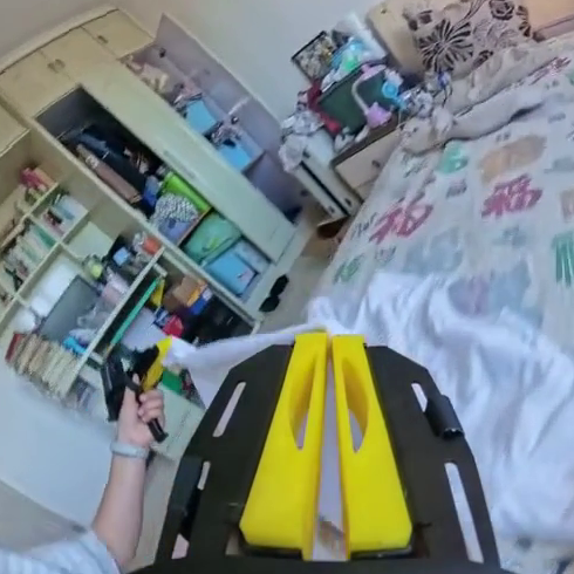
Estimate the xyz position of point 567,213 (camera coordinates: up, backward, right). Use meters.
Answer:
(0.138, -0.401, 0.436)

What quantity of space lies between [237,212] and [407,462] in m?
2.596

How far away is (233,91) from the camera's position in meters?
2.541

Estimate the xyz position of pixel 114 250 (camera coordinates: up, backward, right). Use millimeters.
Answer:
(313, -2382, -1323)

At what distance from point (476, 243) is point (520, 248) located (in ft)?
0.331

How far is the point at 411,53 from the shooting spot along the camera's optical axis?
1565mm

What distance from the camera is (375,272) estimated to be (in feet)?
2.384

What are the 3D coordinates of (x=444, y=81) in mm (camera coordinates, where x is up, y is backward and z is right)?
(1015, -1316, 702)

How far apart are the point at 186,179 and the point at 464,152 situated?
2.010 meters

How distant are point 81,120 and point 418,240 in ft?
8.753

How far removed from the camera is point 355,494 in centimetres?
5.8

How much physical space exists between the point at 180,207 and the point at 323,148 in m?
1.085

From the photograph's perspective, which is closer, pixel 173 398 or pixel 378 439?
pixel 378 439

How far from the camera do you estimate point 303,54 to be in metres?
2.034

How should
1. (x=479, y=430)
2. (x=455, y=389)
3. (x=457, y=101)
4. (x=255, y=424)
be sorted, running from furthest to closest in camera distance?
(x=457, y=101) → (x=455, y=389) → (x=479, y=430) → (x=255, y=424)

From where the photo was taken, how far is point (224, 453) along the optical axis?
2.81 inches

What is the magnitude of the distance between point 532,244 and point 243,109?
9.047 feet

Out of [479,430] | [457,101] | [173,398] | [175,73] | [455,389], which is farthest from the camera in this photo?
[175,73]

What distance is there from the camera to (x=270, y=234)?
2691 mm

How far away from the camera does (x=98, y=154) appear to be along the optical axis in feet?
6.932

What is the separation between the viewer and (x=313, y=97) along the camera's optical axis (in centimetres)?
193.1

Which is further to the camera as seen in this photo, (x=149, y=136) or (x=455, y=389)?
(x=149, y=136)

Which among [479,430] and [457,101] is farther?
[457,101]
